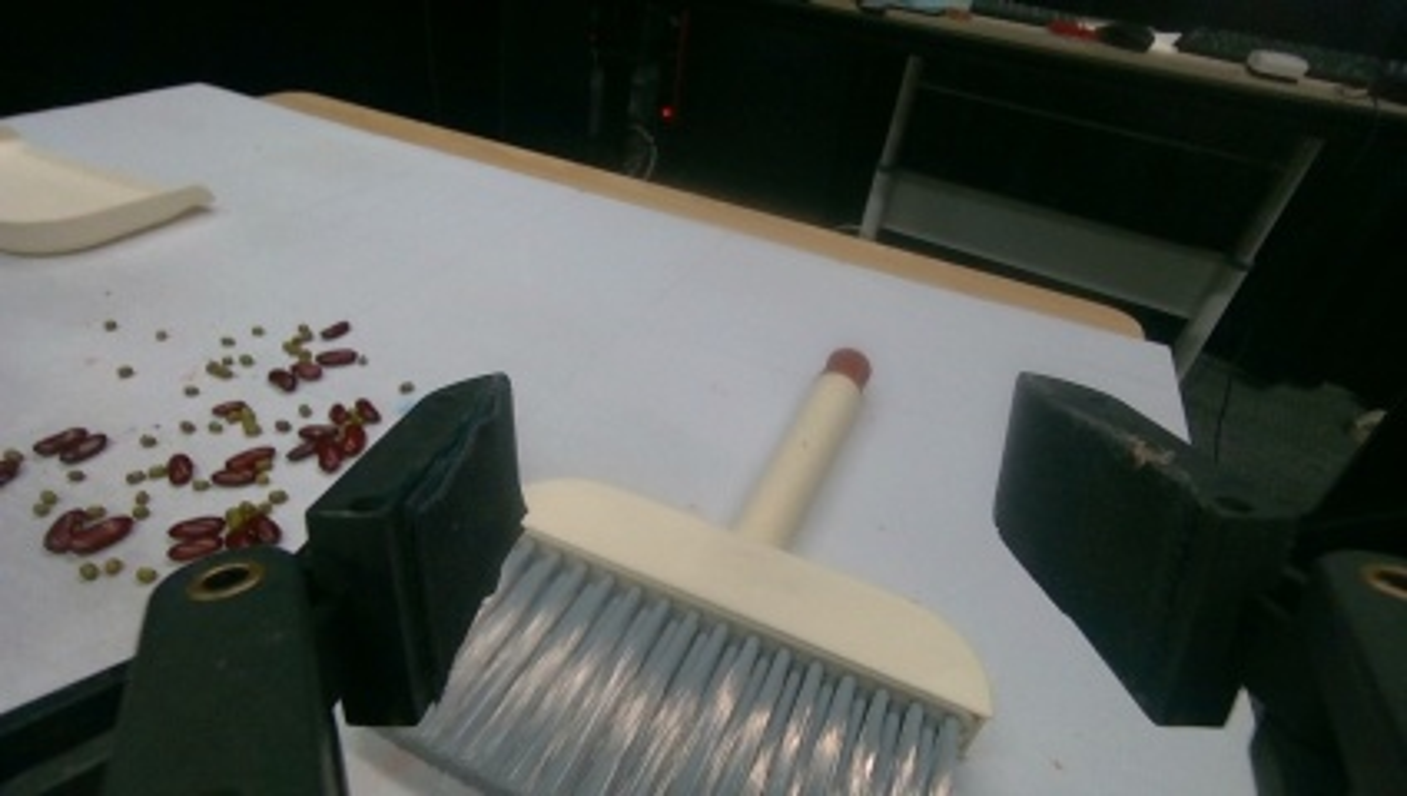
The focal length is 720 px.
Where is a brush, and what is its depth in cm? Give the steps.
Pixel: (685, 664)
Edge pixels: (411, 750), (856, 584)
Span in the image = sqrt((856 - 411)**2 + (750 - 584)**2) = 475 px
Actual span ~ 13.3 cm
Depth = focal length * actual span / span in the image = 720 * 13.3 / 475 = 20.2 cm
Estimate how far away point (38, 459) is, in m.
0.259
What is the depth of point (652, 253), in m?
0.460
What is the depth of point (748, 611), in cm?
21.3
